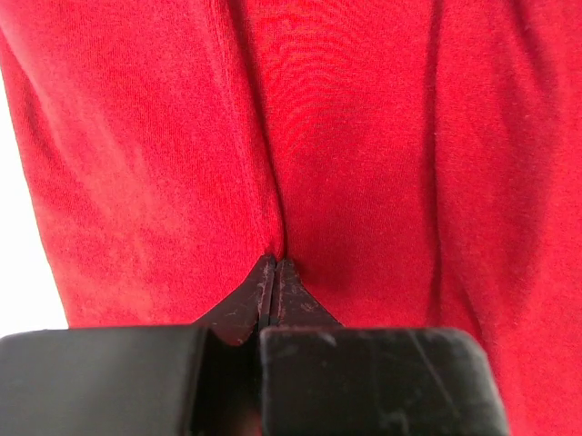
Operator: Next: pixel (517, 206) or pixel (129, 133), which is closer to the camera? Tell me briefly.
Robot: The nearer one is pixel (517, 206).
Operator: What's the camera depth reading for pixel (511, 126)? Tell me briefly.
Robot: I'd estimate 107 millimeters.
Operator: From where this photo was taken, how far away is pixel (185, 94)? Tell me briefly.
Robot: 134 millimeters or so.
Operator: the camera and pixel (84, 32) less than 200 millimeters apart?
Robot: yes
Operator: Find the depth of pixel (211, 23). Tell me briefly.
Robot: Pixel (211, 23) sits about 120 millimeters away.
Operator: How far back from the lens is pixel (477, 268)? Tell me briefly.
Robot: 121 millimeters, roughly.
